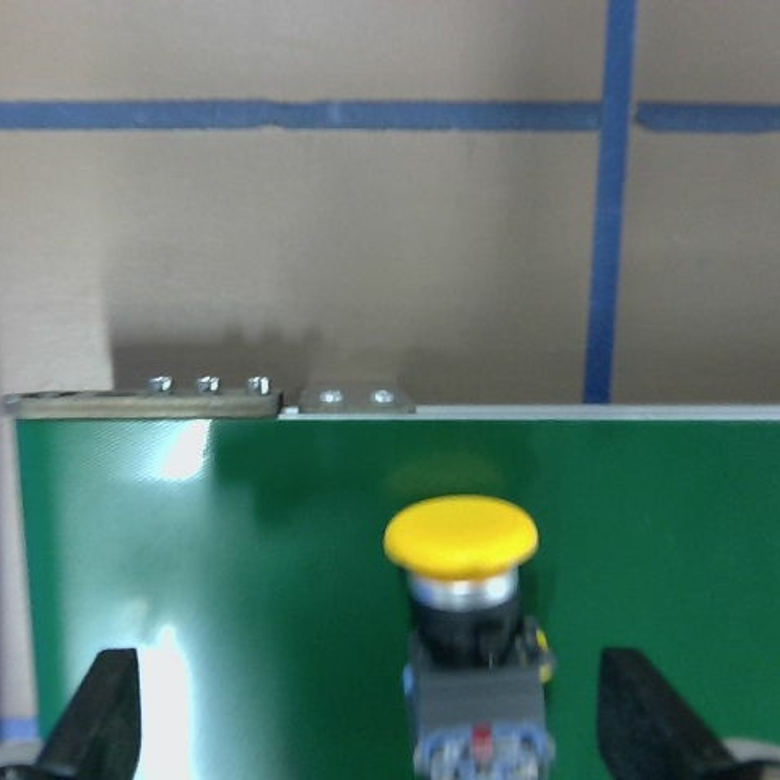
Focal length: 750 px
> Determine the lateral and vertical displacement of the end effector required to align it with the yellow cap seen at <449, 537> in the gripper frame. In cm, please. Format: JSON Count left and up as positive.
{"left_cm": -2.4, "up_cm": 1.1}
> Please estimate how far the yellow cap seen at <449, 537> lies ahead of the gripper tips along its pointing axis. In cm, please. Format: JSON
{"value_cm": 5.2}
